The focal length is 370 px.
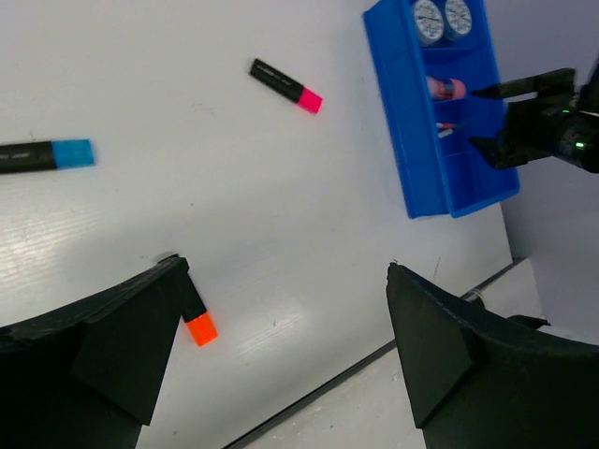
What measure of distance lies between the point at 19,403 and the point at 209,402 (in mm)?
397

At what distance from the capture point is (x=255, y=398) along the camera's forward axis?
44.8 centimetres

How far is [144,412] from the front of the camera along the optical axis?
112 mm

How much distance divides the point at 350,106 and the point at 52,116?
38.0cm

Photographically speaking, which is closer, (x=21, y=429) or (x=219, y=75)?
(x=21, y=429)

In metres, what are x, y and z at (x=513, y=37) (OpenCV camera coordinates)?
(0.398, -0.354, 0.677)

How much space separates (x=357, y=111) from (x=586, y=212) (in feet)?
1.562

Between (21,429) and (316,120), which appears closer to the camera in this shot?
(21,429)

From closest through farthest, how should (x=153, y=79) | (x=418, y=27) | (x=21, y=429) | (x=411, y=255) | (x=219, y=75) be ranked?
(x=21, y=429) → (x=153, y=79) → (x=219, y=75) → (x=418, y=27) → (x=411, y=255)

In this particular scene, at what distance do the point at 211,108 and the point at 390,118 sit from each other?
28.7 centimetres

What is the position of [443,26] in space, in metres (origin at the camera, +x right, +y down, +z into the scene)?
(0.221, -0.310, 0.560)

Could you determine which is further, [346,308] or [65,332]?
[346,308]

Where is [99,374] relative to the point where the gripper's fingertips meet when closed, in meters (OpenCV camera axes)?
(-0.042, 0.018, -0.062)

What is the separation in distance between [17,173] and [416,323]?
0.382 metres

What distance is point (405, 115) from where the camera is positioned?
55.2 cm

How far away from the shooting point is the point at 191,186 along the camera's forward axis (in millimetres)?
421

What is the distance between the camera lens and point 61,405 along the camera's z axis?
0.073 meters

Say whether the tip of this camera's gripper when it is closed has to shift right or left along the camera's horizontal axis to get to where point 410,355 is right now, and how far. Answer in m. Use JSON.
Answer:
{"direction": "right", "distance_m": 0.041}

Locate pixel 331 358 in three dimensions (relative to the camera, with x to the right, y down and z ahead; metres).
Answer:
(0.045, 0.182, 0.509)

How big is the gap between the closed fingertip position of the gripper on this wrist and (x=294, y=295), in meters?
0.342

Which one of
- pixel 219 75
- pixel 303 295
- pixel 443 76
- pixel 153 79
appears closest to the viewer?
pixel 153 79

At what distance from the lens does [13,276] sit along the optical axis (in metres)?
0.332

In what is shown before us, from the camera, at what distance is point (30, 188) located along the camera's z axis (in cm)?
34.2

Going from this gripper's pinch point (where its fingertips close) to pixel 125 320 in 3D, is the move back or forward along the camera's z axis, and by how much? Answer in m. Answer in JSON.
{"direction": "back", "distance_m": 0.050}

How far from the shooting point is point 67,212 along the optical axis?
0.357 metres

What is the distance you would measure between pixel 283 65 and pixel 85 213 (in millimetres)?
308

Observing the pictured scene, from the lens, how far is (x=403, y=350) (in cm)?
12.3
